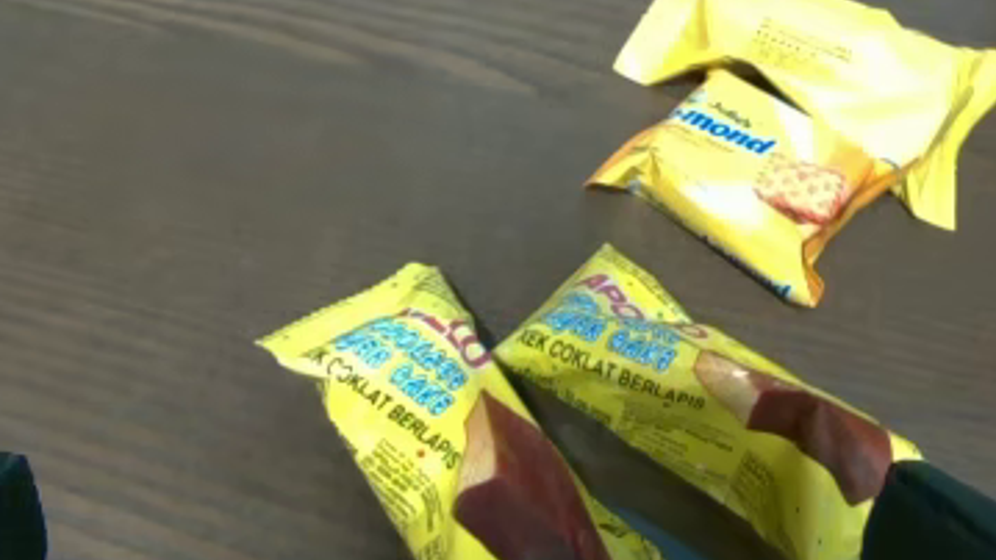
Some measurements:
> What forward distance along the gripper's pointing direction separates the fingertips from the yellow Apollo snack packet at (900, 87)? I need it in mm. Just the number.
194
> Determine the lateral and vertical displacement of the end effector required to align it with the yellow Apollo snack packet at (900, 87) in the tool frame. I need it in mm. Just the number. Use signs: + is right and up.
[141, -23]
